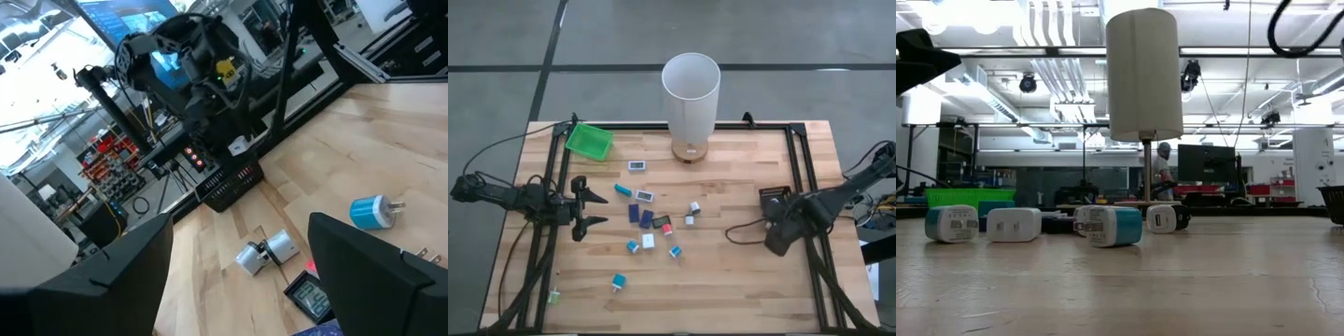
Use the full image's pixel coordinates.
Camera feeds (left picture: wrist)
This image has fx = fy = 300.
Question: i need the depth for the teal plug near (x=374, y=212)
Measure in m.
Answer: 0.307 m, roughly.

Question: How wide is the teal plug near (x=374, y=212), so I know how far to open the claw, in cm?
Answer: 3.5 cm

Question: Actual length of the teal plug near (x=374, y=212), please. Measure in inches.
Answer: That's around 2.0 in.

